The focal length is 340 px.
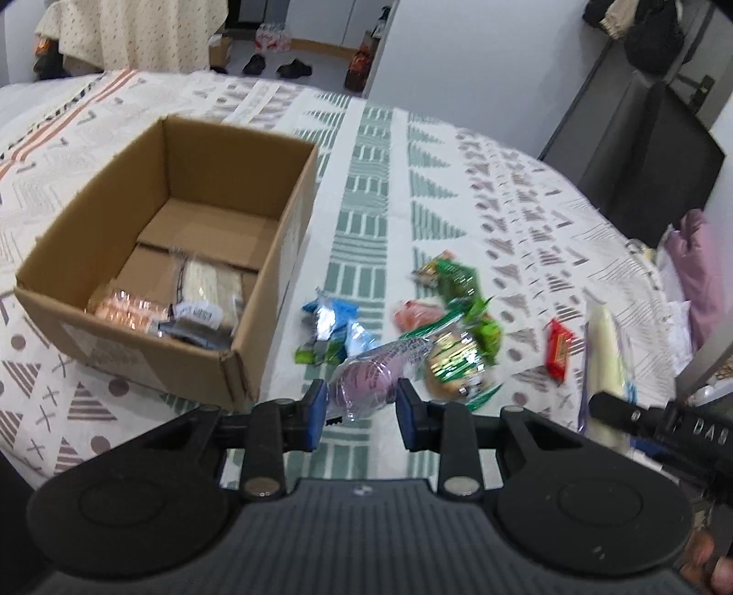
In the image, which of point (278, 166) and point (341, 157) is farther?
point (341, 157)

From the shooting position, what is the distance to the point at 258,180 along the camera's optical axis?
11.06 inches

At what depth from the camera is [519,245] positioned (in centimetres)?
41.8

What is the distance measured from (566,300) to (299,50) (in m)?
2.651

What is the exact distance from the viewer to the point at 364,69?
1568mm

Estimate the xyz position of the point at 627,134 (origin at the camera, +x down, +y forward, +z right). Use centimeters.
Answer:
(-38.2, 51.2, 59.5)

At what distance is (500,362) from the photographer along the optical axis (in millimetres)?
294

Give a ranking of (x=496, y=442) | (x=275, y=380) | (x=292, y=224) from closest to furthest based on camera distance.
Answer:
(x=496, y=442) → (x=292, y=224) → (x=275, y=380)

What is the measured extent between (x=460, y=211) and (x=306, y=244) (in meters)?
0.220

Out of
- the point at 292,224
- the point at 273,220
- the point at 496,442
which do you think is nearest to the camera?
the point at 496,442

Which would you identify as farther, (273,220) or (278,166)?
(273,220)

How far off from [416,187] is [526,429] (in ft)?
1.322

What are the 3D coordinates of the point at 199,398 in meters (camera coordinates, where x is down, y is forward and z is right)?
(0.055, 0.177, -0.094)

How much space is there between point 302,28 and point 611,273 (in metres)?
2.739

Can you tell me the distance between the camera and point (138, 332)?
12.8 centimetres

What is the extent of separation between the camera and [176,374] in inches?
5.99

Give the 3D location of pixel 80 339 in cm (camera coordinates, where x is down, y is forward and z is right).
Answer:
(2.0, 14.1, -15.7)

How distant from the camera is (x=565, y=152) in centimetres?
126.4

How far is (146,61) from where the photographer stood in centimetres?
58.0

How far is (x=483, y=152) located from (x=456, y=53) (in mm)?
1023

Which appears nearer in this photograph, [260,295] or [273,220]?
[260,295]

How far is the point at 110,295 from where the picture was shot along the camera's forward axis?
0.670 ft

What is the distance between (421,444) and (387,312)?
0.660 feet
